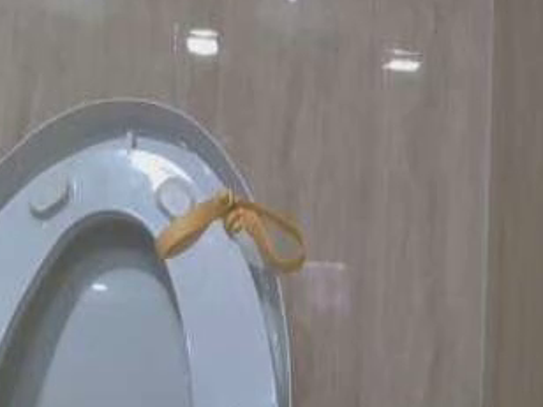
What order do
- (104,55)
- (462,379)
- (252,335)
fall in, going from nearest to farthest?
(252,335) < (462,379) < (104,55)

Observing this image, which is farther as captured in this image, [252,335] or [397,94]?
[397,94]

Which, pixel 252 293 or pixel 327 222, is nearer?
pixel 252 293

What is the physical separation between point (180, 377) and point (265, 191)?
22.2cm

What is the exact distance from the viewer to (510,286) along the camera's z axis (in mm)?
618

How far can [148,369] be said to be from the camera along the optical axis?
0.571m

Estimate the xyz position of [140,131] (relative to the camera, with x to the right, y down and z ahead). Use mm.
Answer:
(-141, -56, 627)

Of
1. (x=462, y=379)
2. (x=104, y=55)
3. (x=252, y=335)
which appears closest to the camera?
(x=252, y=335)

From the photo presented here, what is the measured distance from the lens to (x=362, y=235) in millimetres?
688

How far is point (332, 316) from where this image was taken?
2.201 feet

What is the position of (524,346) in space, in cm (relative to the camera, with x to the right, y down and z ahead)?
(26.0, 11.0, 56.8)

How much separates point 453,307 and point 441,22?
272 mm

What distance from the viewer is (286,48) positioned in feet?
2.437

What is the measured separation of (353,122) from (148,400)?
352 millimetres

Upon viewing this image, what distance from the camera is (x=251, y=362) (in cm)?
51.0

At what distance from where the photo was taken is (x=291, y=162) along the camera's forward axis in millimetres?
712

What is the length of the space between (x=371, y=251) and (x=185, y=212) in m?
0.236

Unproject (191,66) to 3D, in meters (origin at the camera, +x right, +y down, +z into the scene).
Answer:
(-0.102, -0.128, 0.747)

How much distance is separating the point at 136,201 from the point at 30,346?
0.151 m

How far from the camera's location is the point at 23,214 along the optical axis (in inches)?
22.87

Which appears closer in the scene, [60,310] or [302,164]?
[60,310]

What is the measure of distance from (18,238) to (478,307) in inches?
19.97

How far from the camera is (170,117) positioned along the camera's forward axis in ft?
2.049
